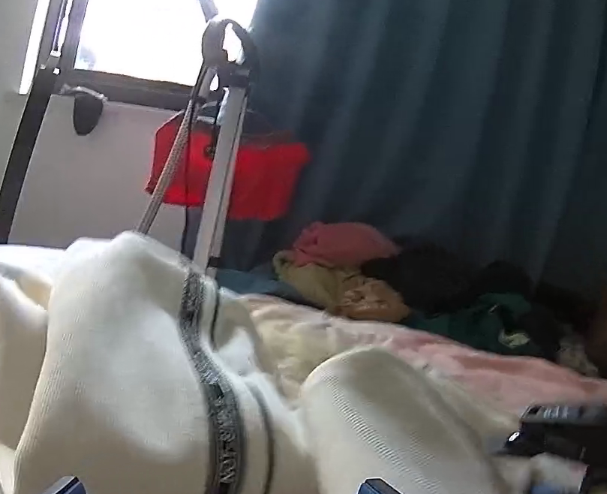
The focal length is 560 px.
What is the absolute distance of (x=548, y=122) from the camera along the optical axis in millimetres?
1733

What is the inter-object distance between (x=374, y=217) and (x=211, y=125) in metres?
0.704

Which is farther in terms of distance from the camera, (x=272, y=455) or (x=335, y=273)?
(x=335, y=273)

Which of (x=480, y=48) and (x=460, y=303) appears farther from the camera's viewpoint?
(x=480, y=48)

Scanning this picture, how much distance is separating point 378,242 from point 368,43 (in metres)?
0.589

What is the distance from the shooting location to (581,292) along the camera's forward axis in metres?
1.870

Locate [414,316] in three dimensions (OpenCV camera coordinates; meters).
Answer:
(0.264, 0.158, 1.308)

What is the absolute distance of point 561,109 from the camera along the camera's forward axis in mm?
1723

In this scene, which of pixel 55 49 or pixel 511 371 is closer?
pixel 511 371

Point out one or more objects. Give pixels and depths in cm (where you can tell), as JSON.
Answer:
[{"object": "tube-like leg", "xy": [399, 431]}, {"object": "bed", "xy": [557, 371], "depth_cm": 68.0}]

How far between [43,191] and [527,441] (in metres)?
1.605

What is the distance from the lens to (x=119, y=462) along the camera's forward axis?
204 mm

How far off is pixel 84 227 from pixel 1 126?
435 millimetres

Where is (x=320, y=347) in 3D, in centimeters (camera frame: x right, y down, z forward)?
(1.8, 10.2, 57.2)

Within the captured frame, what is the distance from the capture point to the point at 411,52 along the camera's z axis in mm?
1629

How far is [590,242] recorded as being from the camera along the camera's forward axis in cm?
184.6

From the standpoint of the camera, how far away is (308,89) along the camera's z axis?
1573 mm

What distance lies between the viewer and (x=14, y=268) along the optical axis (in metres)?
0.495
